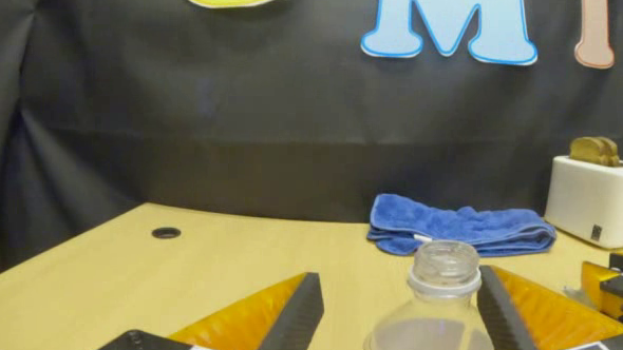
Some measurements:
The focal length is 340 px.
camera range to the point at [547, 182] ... 58.9cm.
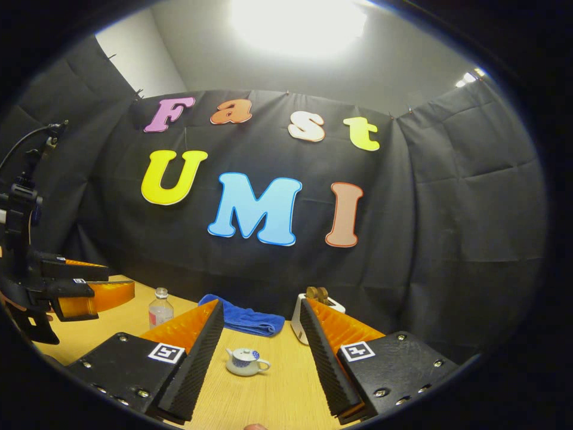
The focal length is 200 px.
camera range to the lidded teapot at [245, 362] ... 27.8cm.
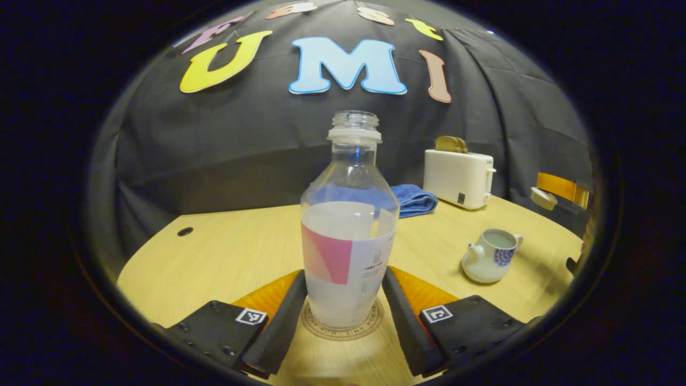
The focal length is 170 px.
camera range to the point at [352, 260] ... 9.1cm.
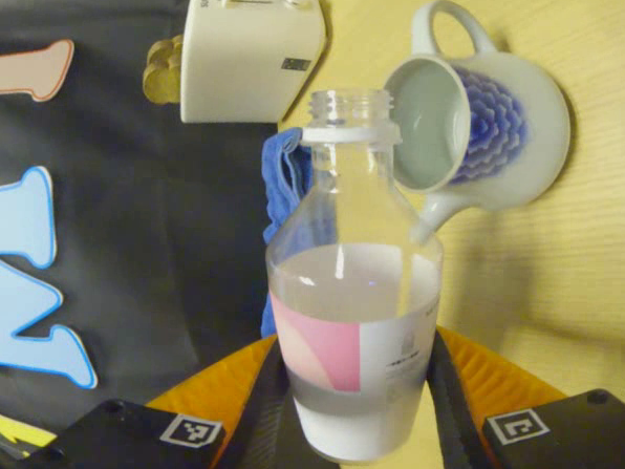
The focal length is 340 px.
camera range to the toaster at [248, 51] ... 28.4cm.
